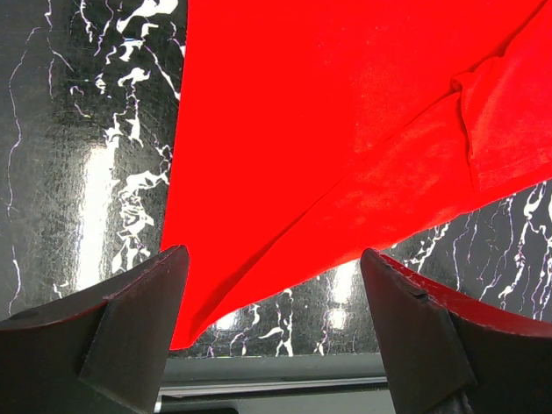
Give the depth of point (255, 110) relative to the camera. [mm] 281mm.
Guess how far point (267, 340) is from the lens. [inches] 12.6in.
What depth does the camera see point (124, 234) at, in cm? 26.7cm.
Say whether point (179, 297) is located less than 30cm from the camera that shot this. Yes.
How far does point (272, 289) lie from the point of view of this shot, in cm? 30.7cm.
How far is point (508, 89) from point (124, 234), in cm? 39.0cm.
